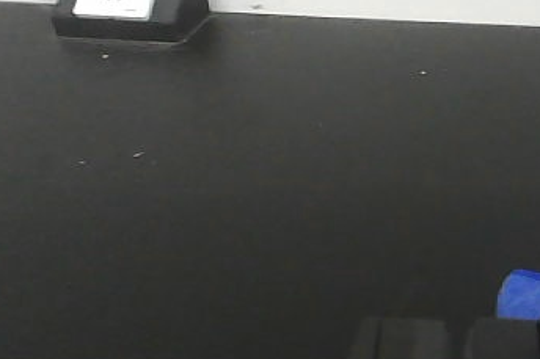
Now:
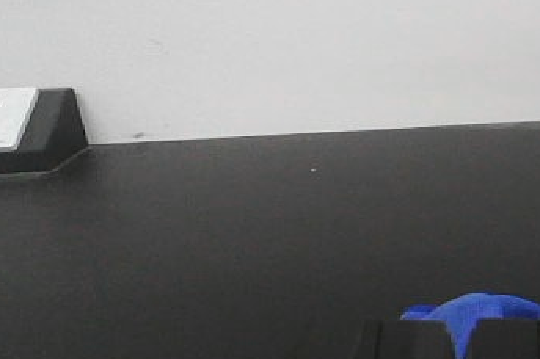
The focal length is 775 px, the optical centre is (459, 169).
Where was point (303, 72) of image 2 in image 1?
out of view
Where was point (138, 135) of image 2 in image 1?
[257, 7]
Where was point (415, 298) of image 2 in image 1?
[517, 246]
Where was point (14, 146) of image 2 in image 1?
[146, 16]
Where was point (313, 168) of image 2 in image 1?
[423, 69]
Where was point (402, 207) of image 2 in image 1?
[508, 132]
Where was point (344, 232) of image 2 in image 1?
[453, 156]
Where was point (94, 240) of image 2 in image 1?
[228, 135]
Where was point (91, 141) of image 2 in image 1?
[213, 9]
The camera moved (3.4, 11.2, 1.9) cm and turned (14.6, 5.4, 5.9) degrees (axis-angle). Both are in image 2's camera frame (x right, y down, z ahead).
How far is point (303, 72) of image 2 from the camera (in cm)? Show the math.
In image 1: out of view, so can't triangulate
Depth by eye ≈ 86.9 cm
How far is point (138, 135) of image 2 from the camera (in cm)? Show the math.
In image 1: (257, 7)
Lens distortion: small
Without the rotation = (257, 7) rotated by (-14.6, -5.4, -5.9) degrees = (175, 230)
Disparity in y = 230 - 135 = 95 px
Pixels from centre = 230 - 169 = 61 px
Depth = (focal length · move down - pixels from centre · move ahead) / disparity = (775 · 11.2 - 61 · 1.9) / 95 = (8680 - 115.9) / 95 = 8564.1 / 95 = 90.1 cm
